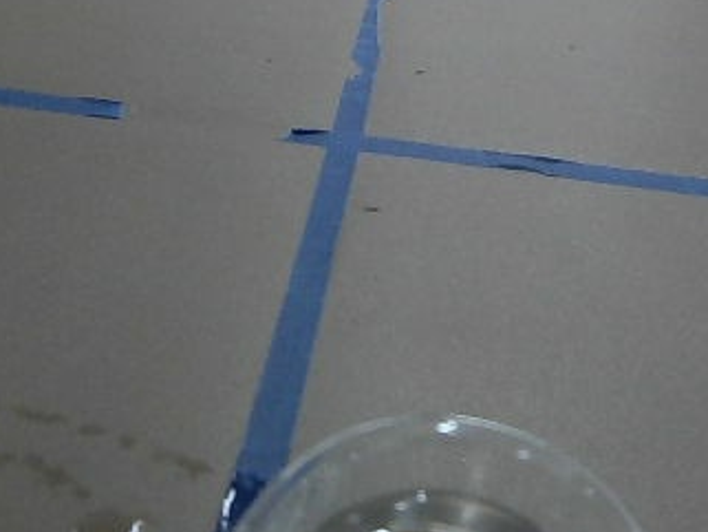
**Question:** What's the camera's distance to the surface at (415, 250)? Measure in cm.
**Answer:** 27.9cm

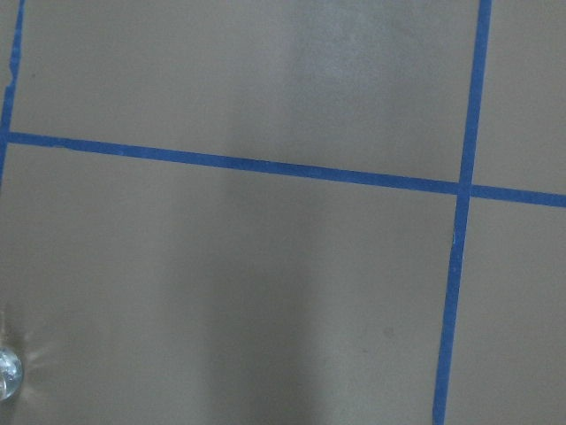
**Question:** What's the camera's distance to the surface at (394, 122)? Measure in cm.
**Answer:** 33.7cm

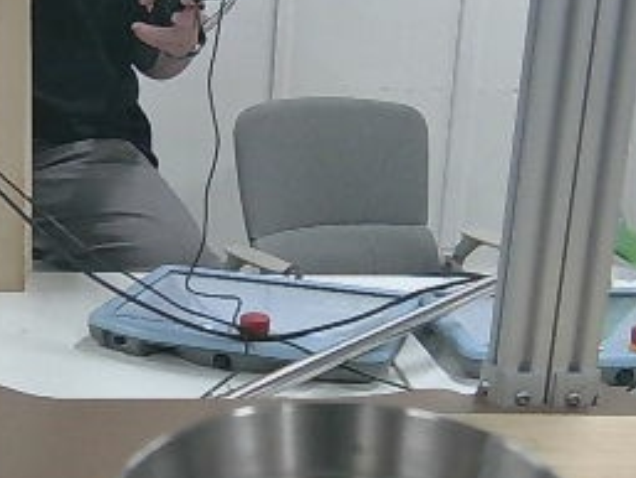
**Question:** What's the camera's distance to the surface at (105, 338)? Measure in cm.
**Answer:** 110.6cm

